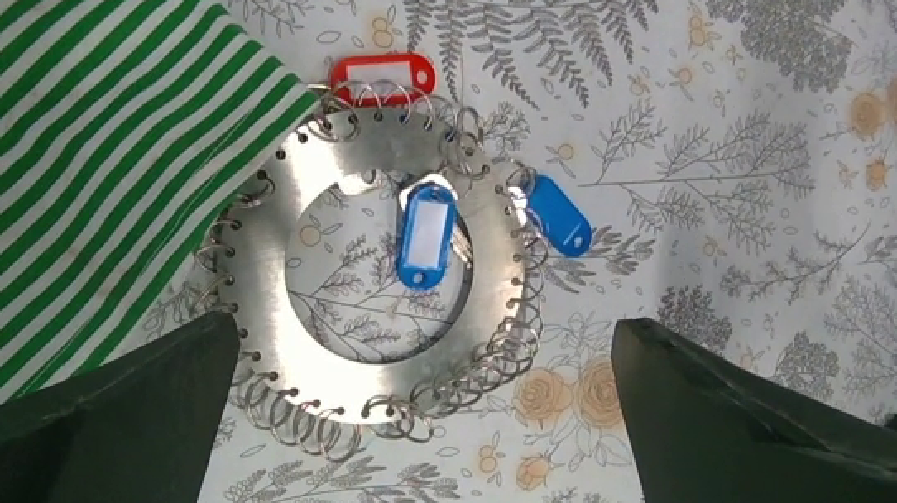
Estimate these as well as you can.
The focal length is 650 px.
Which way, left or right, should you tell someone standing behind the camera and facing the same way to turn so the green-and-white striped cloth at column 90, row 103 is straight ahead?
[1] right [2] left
[2]
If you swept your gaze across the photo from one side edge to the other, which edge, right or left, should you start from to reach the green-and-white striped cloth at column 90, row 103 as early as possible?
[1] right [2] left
[2]
